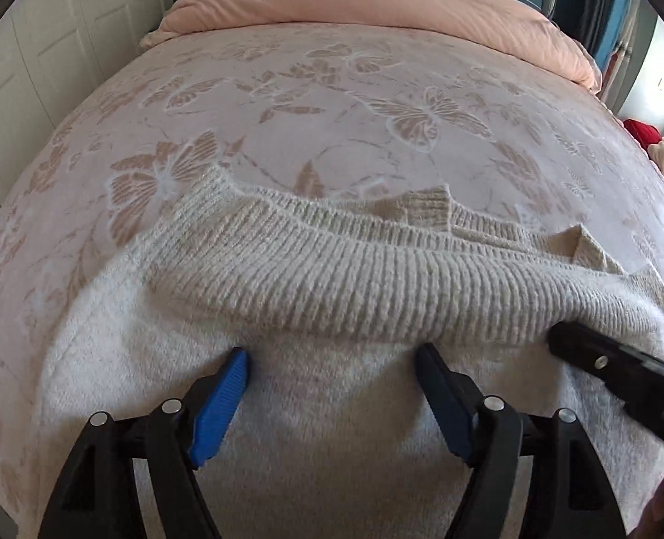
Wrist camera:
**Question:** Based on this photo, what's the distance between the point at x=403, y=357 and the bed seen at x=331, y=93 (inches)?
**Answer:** 11.1

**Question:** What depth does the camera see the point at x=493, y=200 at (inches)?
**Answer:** 7.7

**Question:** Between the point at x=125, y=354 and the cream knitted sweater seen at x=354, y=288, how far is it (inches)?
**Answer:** 4.3

